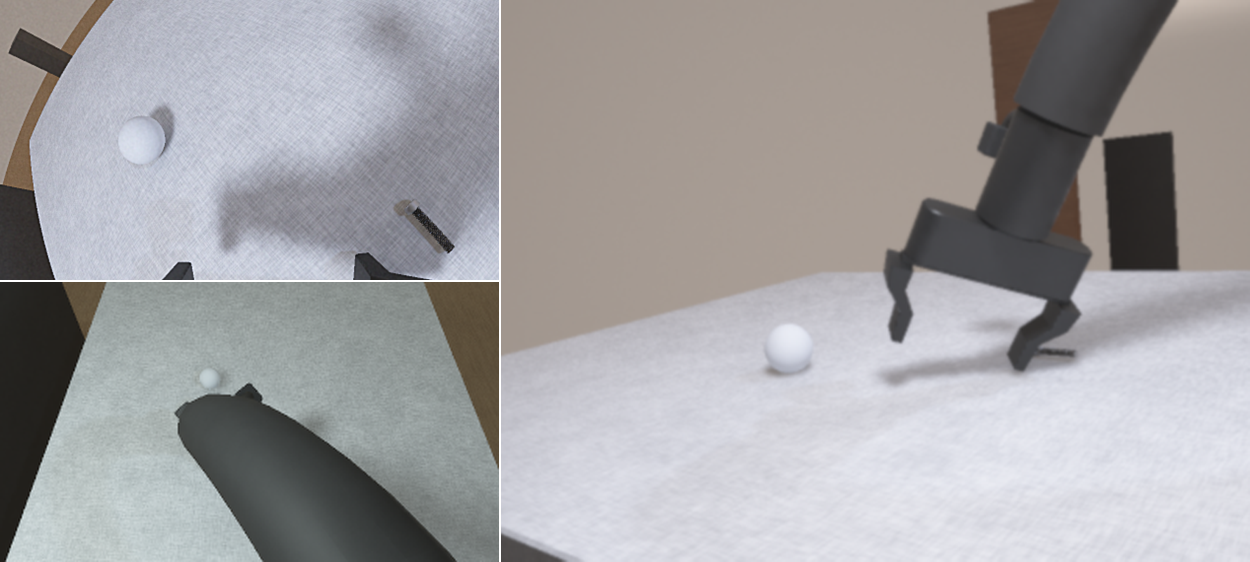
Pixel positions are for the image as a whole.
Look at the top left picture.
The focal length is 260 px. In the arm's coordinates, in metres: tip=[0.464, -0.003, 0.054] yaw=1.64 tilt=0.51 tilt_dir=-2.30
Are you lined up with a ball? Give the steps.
Ball: pixel (141, 139)
Spot straight below the gripper: (288, 272)
Error right in the image: about -0.097 m
Error up in the image: about 0.095 m
Image right, in the arm's axes = (cos(yaw), sin(yaw)) = (cos(1.64), sin(1.64)) = (-0.069, 0.998)
Image up, in the arm's axes = (-sin(yaw), cos(yaw)) = (-0.998, -0.069)
Move = error right * image right + error up * image up = -0.097 * (-0.069, 0.998) + 0.095 * (-0.998, -0.069) = (-0.088, -0.103) m
New position = tip + move = (0.464, -0.003) + (-0.088, -0.103) = (0.376, -0.106) m
Distance to move = sqrt((-0.088)^2 + (-0.103)^2) = 0.135 m
Lined up (within 0.02 m)? 0.135 >= 0.02, so no
